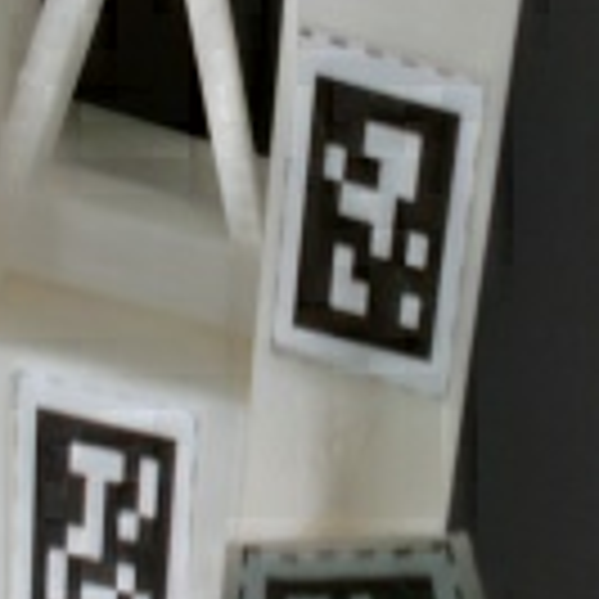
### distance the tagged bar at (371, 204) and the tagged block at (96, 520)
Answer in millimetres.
about 45 millimetres

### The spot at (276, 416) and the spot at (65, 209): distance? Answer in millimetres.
about 34 millimetres

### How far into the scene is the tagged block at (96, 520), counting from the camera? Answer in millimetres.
about 99 millimetres

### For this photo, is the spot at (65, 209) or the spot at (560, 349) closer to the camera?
the spot at (65, 209)

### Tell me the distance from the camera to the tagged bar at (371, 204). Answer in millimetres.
about 92 millimetres

